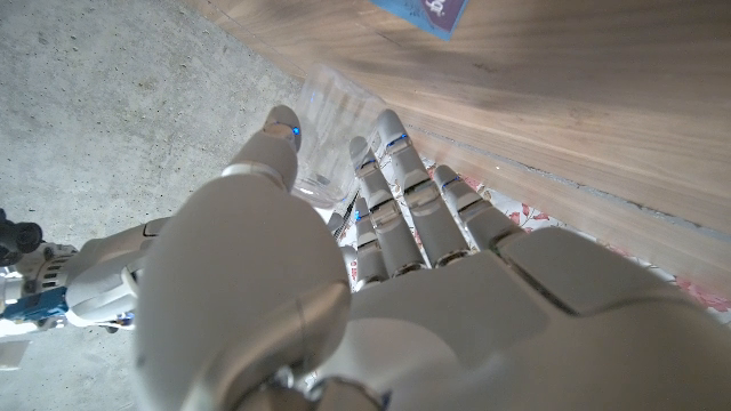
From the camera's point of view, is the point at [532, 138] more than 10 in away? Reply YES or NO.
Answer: NO.
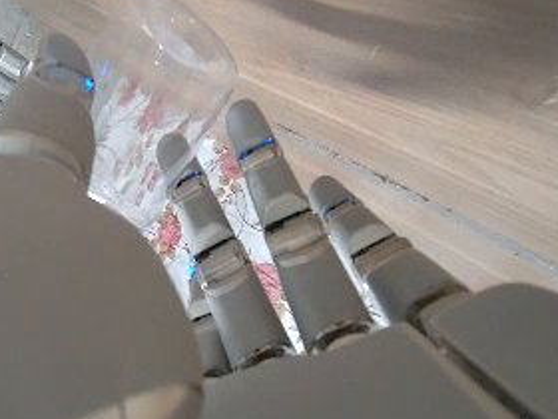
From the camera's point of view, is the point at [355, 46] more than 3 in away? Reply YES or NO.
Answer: YES.
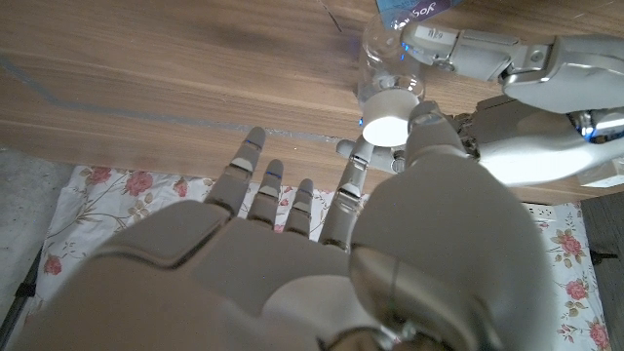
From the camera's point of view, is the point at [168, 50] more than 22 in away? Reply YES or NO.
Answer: NO.
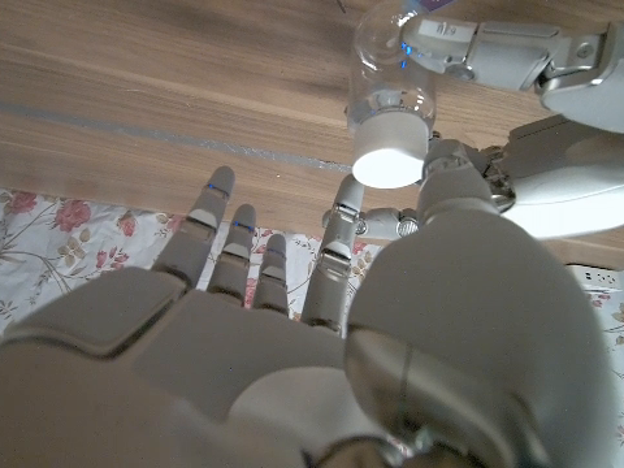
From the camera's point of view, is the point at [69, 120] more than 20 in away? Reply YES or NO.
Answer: NO.
